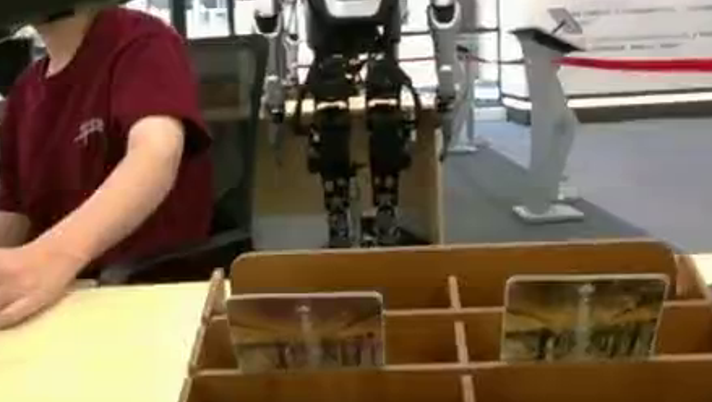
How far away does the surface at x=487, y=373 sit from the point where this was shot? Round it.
roughly 0.24 m
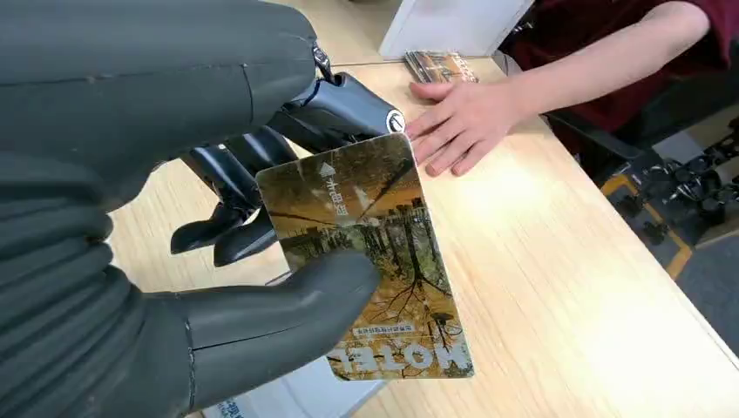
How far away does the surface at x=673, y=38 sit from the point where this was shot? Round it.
roughly 0.43 m
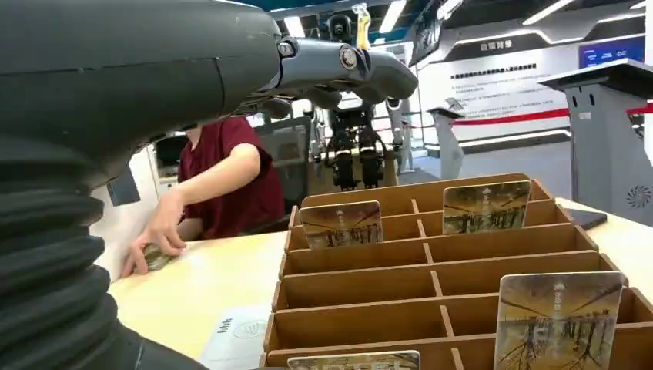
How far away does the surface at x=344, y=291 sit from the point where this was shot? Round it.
roughly 0.21 m
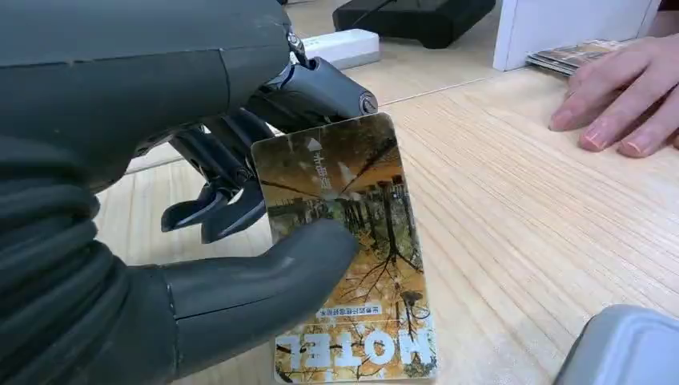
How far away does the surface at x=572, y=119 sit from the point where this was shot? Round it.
roughly 0.25 m
